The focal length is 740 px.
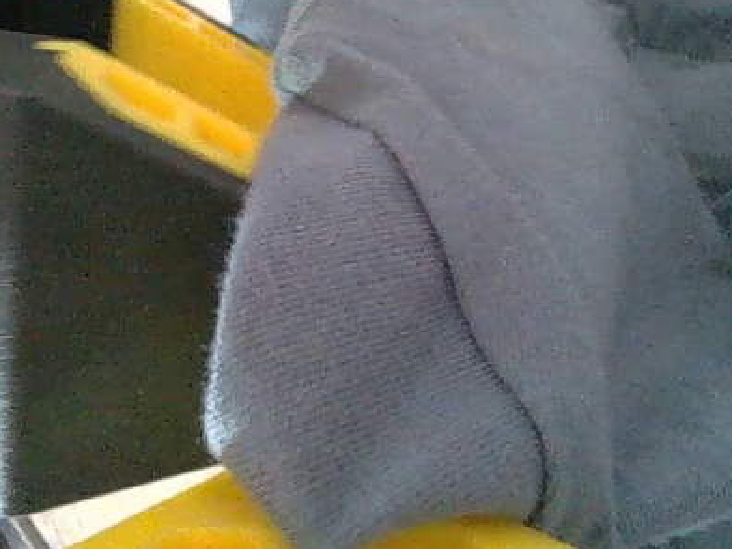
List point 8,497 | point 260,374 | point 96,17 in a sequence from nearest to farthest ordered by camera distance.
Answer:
point 260,374, point 8,497, point 96,17

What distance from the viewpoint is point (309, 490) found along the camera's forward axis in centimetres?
6.9

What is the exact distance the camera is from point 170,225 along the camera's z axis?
0.079m

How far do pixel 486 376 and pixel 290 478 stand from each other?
2.3cm

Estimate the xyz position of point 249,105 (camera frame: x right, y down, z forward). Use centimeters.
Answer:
(-2.4, -3.5, 14.7)

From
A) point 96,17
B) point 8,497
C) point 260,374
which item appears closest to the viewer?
point 260,374

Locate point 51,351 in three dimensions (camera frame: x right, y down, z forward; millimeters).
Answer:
(-36, 9, 83)

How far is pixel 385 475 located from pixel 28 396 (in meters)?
0.044

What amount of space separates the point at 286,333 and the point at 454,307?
19mm

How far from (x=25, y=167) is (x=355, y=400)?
41 millimetres

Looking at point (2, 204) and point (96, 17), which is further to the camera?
point (96, 17)

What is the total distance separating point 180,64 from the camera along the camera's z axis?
0.141 m

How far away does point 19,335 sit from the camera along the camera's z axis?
0.081 metres

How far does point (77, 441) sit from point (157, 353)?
0.052ft

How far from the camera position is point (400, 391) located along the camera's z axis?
0.073m

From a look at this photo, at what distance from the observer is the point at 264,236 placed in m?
0.068

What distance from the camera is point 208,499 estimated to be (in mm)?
78

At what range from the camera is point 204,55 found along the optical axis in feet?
0.461

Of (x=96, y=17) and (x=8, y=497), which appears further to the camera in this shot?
(x=96, y=17)

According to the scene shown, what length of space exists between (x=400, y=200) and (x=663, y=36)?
0.567ft

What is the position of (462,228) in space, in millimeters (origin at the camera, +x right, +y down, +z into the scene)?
(10, -5, 78)

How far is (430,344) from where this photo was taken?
0.075 meters
